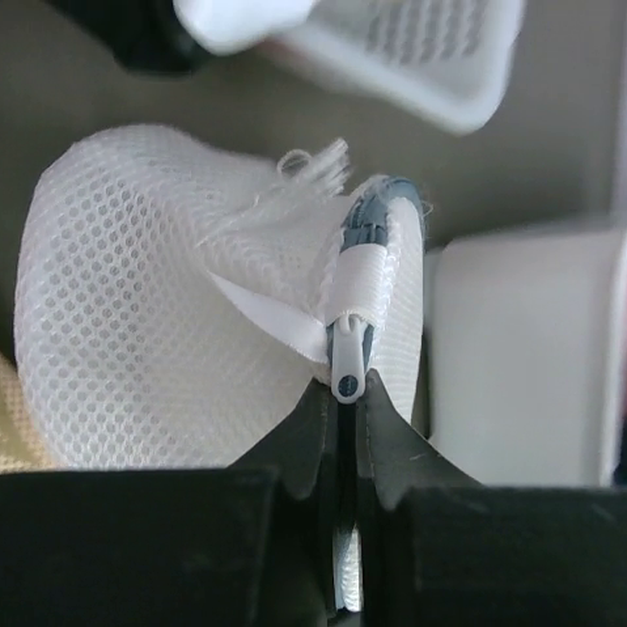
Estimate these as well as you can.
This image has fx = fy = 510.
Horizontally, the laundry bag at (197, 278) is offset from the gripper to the left.
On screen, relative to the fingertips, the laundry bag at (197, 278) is higher.
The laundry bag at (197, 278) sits 6.8in from the camera.
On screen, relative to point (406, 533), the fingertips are higher.
